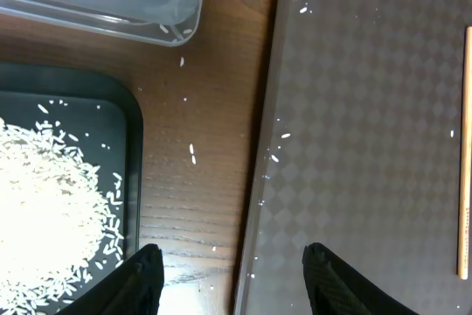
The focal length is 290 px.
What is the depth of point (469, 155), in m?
0.27
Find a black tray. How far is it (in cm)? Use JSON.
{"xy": [128, 131], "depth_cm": 18.2}
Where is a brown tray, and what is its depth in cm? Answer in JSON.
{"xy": [369, 150], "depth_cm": 23.8}
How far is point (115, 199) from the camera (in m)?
0.18
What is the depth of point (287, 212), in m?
0.22
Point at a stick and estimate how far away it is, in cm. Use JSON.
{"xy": [466, 150], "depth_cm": 26.9}
